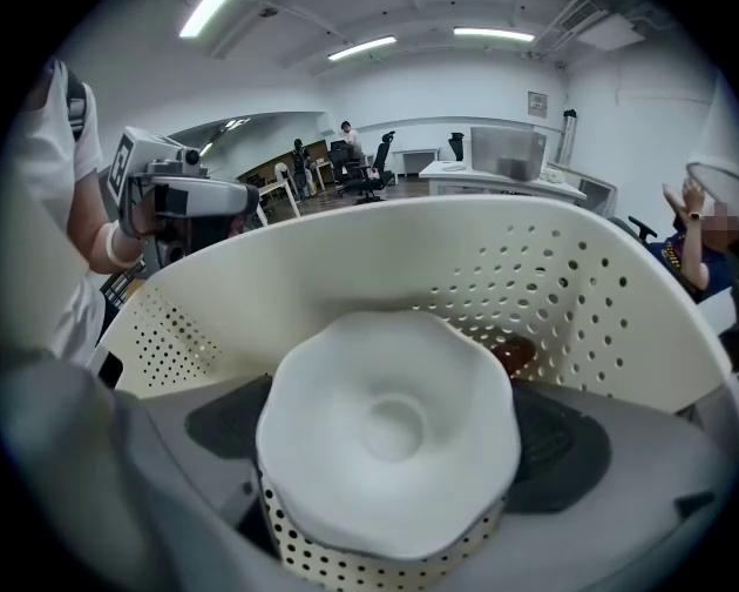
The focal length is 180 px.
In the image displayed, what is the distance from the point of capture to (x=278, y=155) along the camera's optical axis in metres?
4.189

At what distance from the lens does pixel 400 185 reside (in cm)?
352.7

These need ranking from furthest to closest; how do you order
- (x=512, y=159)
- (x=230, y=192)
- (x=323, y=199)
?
1. (x=323, y=199)
2. (x=512, y=159)
3. (x=230, y=192)

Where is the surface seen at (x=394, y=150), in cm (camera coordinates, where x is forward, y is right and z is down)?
(354.2, 57.4, -353.6)

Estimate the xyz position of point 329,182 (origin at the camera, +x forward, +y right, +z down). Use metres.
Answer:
(5.061, -1.342, -3.645)

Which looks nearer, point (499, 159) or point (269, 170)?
point (499, 159)

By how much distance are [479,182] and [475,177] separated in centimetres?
3.1

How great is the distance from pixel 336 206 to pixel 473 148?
2.954 m

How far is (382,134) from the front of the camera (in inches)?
134.42

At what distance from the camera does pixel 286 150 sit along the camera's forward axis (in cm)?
409.7

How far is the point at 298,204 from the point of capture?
398.3cm

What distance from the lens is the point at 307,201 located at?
159.97 inches

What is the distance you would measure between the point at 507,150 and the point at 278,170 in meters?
5.950

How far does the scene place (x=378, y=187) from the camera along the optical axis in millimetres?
2401

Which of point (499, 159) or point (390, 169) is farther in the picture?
point (390, 169)

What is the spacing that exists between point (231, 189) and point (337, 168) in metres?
4.069

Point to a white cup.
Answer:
(388, 429)

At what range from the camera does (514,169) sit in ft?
1.853
